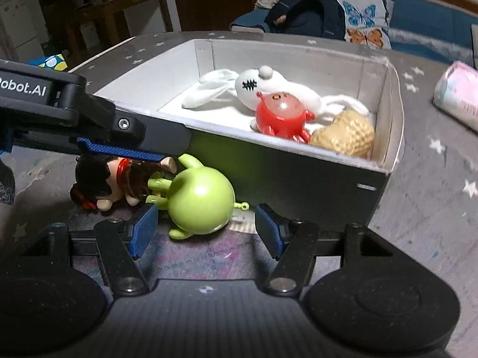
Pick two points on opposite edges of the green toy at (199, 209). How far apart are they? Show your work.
Real size ≈ 4.7 cm
Edges: (176, 174), (214, 231)
Size in pixels = √((214 - 176)² + (231 - 174)²) = 69 px
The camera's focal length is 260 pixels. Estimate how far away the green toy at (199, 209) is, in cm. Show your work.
Distance = focal length × real size / size in pixels = 260 × 4.7 / 69 = 17.7 cm
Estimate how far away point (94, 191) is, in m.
0.206
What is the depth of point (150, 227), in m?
0.118
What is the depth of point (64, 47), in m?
3.653
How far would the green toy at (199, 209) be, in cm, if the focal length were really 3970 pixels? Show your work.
Distance = focal length × real size / size in pixels = 3970 × 4.7 / 69 = 270.4 cm
